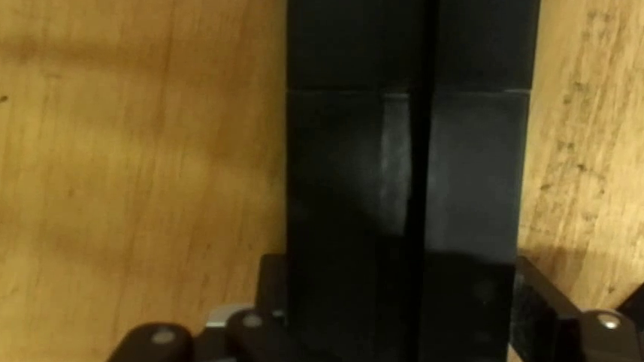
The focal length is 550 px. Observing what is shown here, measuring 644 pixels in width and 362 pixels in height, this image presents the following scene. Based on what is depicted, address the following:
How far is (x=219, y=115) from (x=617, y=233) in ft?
0.407

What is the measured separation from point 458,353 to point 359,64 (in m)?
0.082

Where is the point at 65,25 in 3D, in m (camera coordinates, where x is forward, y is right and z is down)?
(0.149, -0.070, -0.042)

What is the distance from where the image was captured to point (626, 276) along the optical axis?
17.3cm

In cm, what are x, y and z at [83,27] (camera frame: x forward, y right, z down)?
(15.0, -6.5, -4.2)

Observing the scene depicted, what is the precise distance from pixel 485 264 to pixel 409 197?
1.03 inches

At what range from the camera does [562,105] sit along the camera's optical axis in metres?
0.163

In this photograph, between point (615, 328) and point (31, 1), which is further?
point (31, 1)

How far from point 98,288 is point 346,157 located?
0.085 meters

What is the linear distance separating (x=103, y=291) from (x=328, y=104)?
0.289ft

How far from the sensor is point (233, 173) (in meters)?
0.159

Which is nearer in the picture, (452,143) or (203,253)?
(452,143)

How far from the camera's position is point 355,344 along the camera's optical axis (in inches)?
5.84

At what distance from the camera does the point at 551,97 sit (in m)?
0.163

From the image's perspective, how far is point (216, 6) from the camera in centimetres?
15.2

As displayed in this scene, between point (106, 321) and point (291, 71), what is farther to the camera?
point (106, 321)

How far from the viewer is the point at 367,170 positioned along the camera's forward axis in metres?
0.142

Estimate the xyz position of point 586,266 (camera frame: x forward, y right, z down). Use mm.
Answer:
(172, 80, 26)

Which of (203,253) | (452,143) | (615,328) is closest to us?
(615,328)

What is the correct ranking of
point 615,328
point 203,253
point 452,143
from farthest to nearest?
point 203,253 → point 452,143 → point 615,328

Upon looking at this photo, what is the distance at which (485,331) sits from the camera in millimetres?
149

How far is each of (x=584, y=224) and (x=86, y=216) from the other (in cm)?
14.8

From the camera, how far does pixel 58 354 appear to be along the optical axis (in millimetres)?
163
